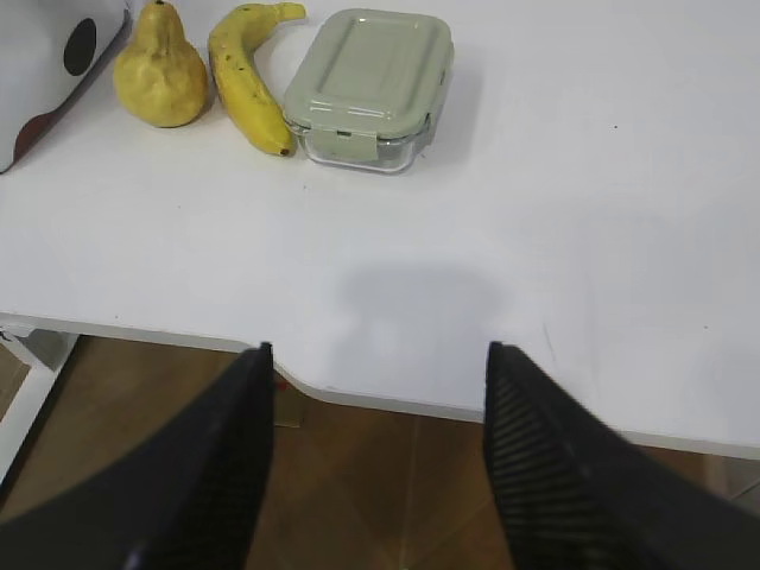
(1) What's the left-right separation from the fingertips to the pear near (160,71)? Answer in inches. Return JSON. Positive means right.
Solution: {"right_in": -6.0}
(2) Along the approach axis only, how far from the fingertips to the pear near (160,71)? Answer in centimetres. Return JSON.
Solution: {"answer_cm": 35.8}
